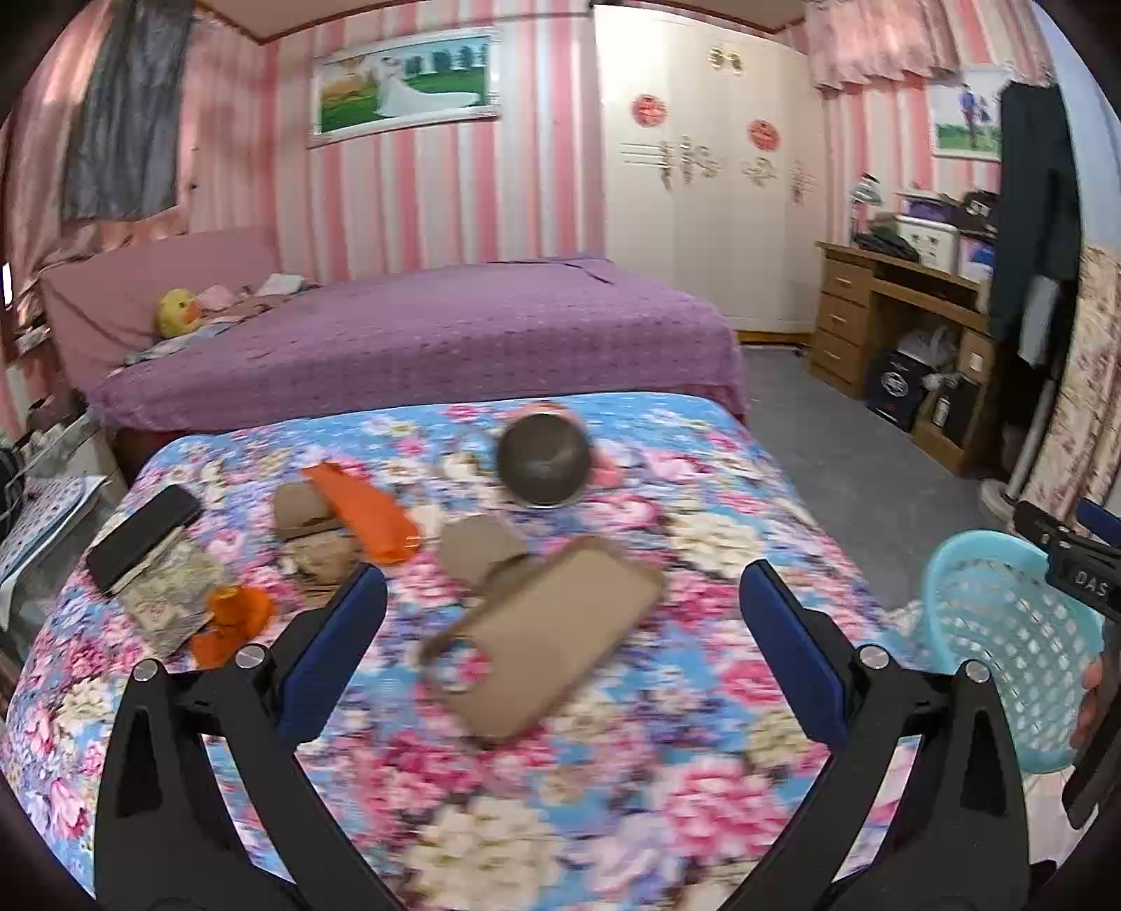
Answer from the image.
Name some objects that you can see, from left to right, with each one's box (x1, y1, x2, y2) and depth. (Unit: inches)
orange fabric piece: [190, 587, 273, 669], 8.0 in
brown cloth piece: [273, 481, 342, 540], 11.5 in
orange fabric piece: [303, 463, 422, 566], 11.3 in
brown phone case: [420, 536, 664, 744], 9.0 in
dark metal bowl: [495, 413, 592, 508], 14.3 in
white wardrobe: [594, 6, 826, 333], 76.4 in
wooden desk: [810, 242, 998, 474], 61.1 in

